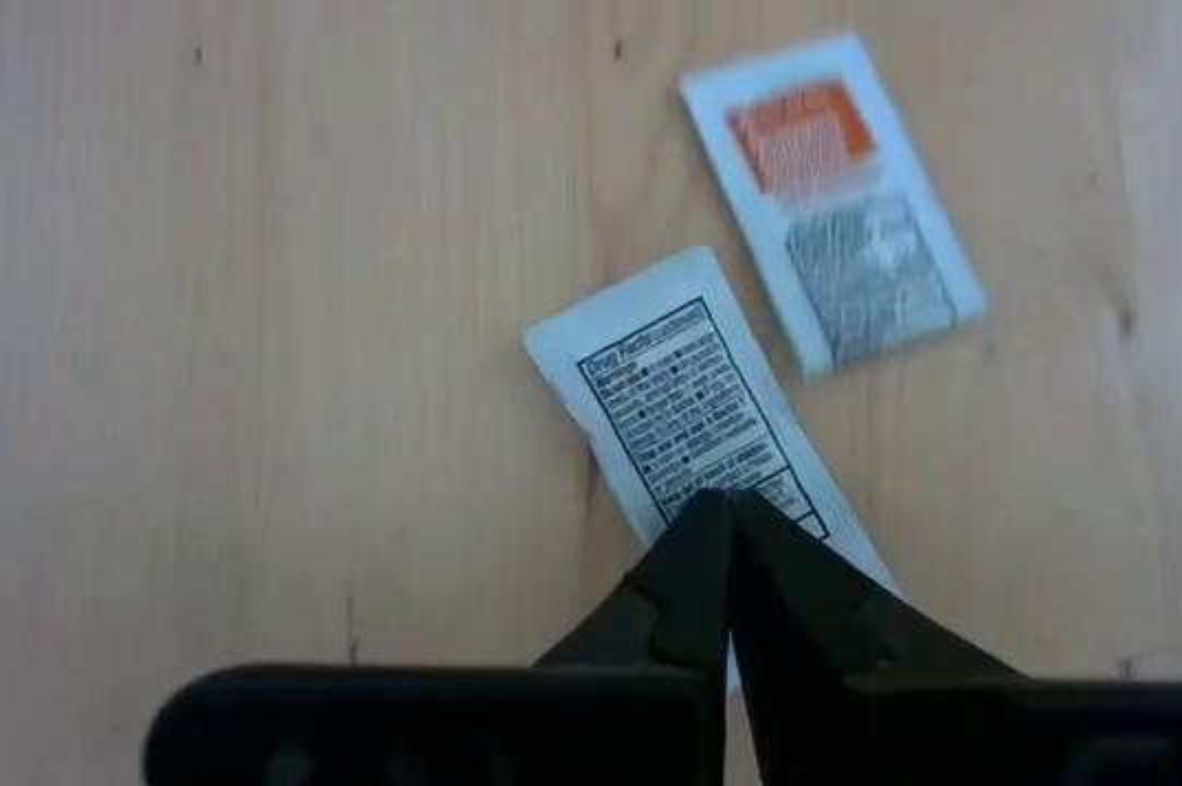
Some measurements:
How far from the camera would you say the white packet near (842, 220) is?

110 mm

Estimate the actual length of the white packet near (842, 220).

50 mm

